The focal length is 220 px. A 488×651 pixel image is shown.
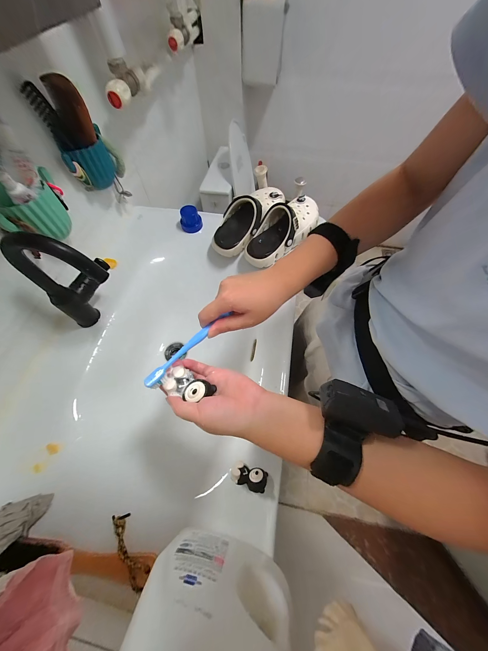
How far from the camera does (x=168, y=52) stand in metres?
0.709

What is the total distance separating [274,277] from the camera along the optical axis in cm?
26.1

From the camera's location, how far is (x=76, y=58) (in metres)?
0.408

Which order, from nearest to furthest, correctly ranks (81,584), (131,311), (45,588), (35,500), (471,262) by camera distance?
(471,262) → (45,588) → (81,584) → (35,500) → (131,311)

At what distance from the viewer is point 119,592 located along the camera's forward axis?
30.1 cm

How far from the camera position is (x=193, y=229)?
62.6 cm

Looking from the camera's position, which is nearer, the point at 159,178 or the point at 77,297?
the point at 77,297

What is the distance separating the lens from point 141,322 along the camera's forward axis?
59.5 cm

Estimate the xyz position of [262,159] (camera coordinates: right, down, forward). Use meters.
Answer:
(0.107, -0.976, 1.293)

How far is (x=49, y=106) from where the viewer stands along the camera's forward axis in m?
0.397

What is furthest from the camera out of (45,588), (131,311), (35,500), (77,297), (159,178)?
(159,178)

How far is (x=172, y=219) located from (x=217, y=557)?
0.757 meters

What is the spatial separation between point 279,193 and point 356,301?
0.415 m

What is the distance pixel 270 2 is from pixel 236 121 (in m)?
0.329

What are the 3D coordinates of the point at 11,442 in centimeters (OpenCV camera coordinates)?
(-43.0, 21.7, 40.7)

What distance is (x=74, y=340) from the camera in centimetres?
49.2

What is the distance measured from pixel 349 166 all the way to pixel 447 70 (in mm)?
570

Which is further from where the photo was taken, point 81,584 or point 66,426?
point 66,426

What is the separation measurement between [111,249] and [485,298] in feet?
2.267

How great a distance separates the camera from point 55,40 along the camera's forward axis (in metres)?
0.370

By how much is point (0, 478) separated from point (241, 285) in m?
0.536

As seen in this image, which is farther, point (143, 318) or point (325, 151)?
point (325, 151)

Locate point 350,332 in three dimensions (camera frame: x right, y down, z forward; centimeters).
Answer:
(16.0, 1.0, 32.9)
